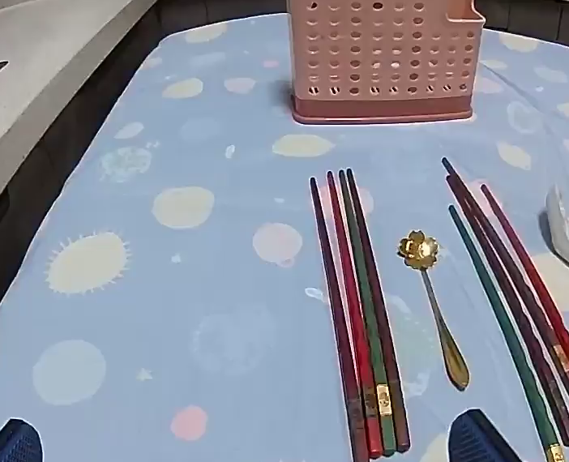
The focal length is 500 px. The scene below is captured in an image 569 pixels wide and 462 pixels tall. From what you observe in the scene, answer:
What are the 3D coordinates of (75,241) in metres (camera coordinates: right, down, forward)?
(-0.161, 0.006, 0.363)

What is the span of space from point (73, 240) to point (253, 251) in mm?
145

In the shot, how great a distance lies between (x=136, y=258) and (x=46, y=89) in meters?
0.249

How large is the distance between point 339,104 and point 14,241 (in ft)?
1.063

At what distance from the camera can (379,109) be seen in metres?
0.465

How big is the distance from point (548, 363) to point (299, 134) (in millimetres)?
295

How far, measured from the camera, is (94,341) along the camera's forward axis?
291 millimetres

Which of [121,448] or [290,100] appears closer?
[121,448]

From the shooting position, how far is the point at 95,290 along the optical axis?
1.061 ft

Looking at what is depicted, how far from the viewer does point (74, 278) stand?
334 millimetres

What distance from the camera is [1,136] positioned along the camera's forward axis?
384mm

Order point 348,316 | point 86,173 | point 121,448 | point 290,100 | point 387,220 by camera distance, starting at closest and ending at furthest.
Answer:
point 121,448, point 348,316, point 387,220, point 86,173, point 290,100

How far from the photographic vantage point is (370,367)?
26.6cm

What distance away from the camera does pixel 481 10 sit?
85.8 centimetres

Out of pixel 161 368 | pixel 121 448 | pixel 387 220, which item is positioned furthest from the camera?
pixel 387 220

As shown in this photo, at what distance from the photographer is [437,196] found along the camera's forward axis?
382 mm

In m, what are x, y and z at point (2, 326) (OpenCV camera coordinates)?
(-0.196, 0.064, 0.302)

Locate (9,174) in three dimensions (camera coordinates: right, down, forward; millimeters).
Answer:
(-245, -55, 397)

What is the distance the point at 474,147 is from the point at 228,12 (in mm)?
631

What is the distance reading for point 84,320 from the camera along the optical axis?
0.996 feet

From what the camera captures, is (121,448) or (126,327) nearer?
(121,448)

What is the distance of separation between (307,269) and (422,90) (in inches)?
9.32
